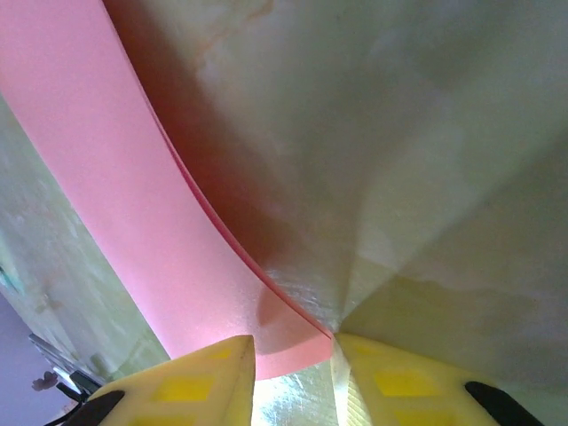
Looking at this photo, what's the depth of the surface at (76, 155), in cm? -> 12.2 cm
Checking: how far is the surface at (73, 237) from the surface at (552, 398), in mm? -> 199 mm
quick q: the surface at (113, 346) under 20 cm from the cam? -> no
